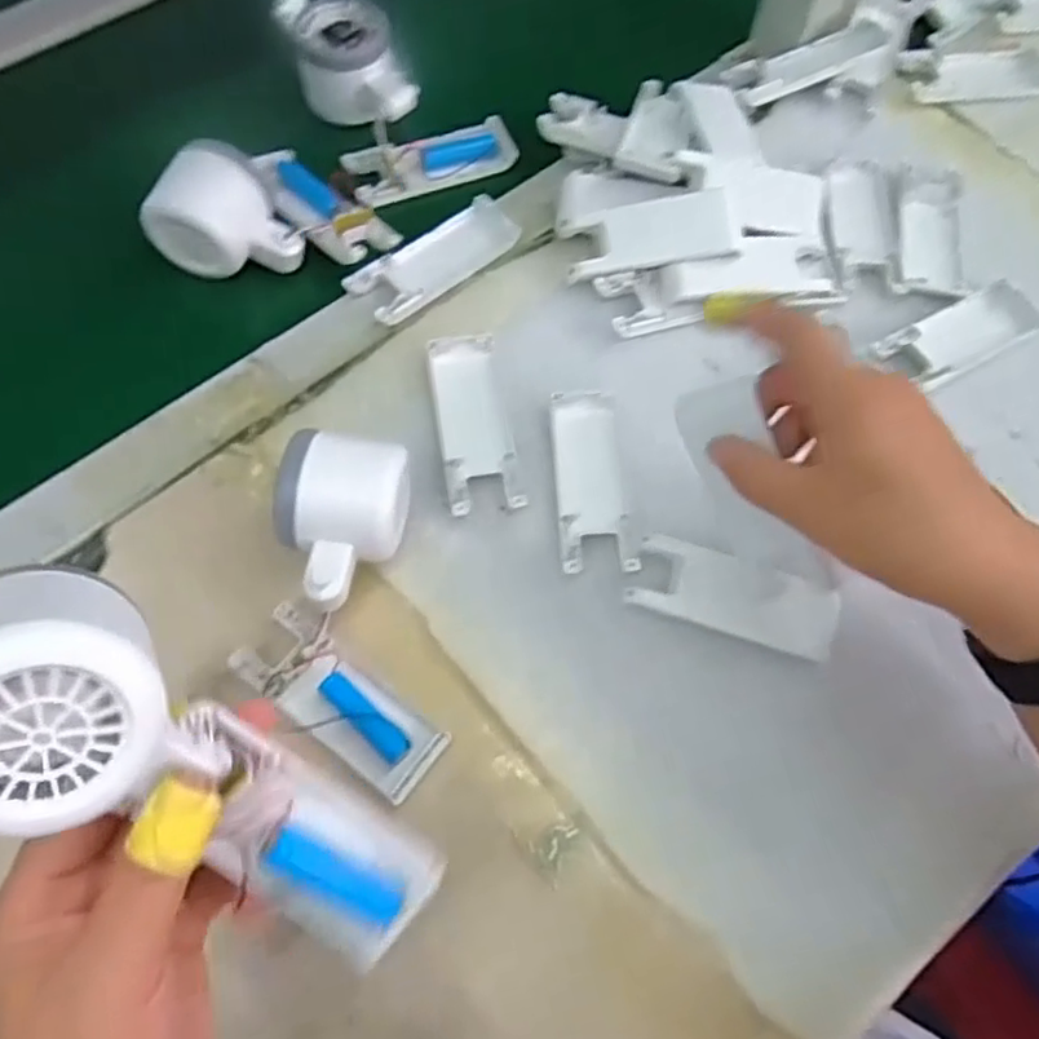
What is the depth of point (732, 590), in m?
0.40
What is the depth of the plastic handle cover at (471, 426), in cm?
44.5
